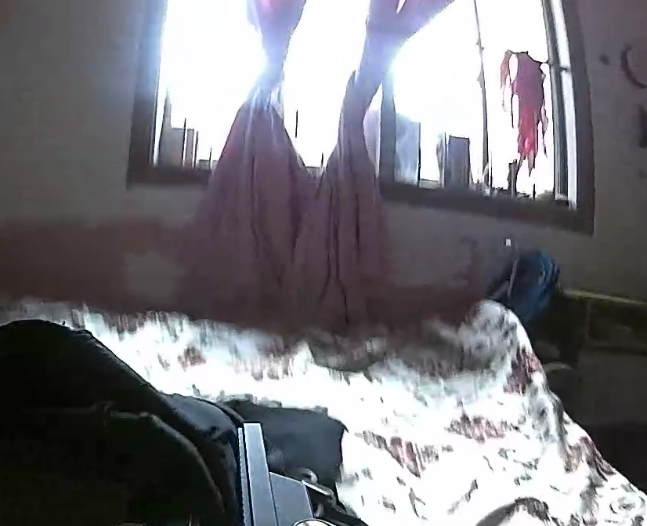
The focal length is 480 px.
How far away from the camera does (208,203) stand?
158.8cm

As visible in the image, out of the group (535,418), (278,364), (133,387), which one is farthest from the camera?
(278,364)

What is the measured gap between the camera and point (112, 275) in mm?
1590

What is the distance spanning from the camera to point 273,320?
60.42 inches

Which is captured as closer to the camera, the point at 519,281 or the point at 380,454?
the point at 380,454

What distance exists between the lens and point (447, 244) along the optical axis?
5.657 ft

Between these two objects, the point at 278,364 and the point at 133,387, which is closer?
the point at 133,387

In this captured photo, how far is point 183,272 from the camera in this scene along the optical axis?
1593 mm

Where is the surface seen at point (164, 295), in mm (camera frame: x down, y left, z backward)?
(112, 552, -1611)

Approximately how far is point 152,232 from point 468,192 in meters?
1.16

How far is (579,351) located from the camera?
1382 mm

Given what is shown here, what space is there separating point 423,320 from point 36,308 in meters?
1.24

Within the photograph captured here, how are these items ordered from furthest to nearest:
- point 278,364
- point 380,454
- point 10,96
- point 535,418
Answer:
point 10,96 → point 278,364 → point 535,418 → point 380,454

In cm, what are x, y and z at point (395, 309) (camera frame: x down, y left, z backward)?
(15.8, -25.5, -168.2)

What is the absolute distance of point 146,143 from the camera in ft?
5.24

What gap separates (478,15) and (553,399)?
160.0 centimetres

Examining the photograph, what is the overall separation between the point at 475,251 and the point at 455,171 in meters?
0.31

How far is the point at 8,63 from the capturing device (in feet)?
4.92

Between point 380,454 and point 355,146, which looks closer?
point 380,454

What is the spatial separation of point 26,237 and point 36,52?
754 mm

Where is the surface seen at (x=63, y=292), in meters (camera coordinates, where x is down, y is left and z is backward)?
(0.094, 0.942, -1.565)

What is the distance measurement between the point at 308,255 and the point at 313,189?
22.9cm

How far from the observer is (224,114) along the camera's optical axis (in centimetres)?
168.4
